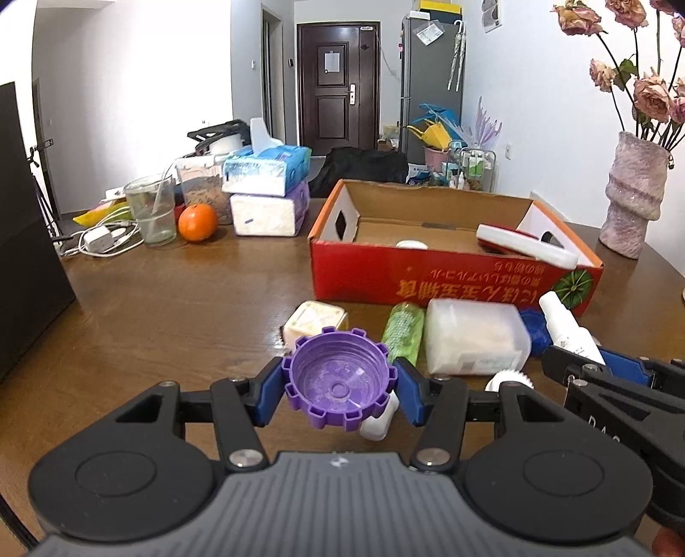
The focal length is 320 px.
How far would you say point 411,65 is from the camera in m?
2.347

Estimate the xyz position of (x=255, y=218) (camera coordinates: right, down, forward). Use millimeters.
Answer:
(-127, -99, 459)

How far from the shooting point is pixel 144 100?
218.7 centimetres

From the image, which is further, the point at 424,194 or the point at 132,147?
the point at 132,147

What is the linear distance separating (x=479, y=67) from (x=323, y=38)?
8.983ft

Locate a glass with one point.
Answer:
(152,210)

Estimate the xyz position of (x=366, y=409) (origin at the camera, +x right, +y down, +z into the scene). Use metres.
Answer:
(0.011, 0.052, 0.128)

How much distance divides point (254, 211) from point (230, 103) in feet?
7.863

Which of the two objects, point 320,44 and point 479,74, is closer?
point 479,74

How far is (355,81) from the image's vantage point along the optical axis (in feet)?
12.603

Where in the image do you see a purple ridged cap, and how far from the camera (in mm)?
[341,380], 149 mm

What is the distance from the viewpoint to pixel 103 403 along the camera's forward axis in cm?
21.0

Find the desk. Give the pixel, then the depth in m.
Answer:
[171,309], 0.325 m

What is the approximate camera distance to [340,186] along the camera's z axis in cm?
45.5

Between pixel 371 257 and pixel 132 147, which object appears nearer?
pixel 371 257

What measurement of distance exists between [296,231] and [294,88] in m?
4.347

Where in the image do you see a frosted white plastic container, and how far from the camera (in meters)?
[475, 339], 0.233 meters

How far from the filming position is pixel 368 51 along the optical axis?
3.573 meters

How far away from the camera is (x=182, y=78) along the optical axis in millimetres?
2093

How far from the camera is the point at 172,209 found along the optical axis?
463mm

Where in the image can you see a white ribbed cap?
[510,377]

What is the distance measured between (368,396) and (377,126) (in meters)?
4.682
